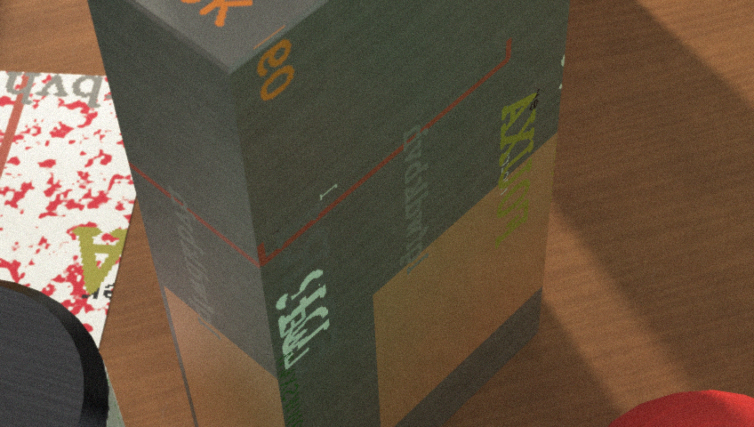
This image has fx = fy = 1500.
Prompt: Work out how far point 447,366 is from the camera's viewpoint.
Response: Close to 15.7 in.

Prompt: Work out how far point 380,360 is from the camera's viewpoint.
Response: Close to 14.3 in.

Prompt: Work out how far point 413,364 is from the camera's viewpoint.
Response: Close to 14.9 in.

Prompt: Work out how far point 39,414 is from the camera's viewpoint.
Response: Close to 11.2 in.

Prompt: Work out how far point 565,8 is from the camera's viewpoint.
Response: Close to 13.1 in.

Prompt: Work out how far point 189,421 is from the camera's viewpoint.
Response: Close to 16.7 in.

Prompt: Find the depth of point 543,139.
Response: I'd say 14.3 in.

